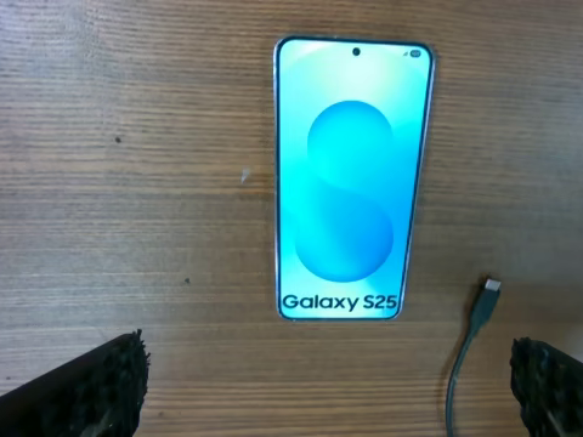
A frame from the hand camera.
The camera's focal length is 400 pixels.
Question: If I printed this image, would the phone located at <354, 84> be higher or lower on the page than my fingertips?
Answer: The phone located at <354, 84> is higher in the image.

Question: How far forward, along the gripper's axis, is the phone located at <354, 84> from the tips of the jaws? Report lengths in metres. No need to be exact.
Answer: The forward offset of the phone located at <354, 84> from the gripper's fingertips along the gripper's axis is 0.12 m.

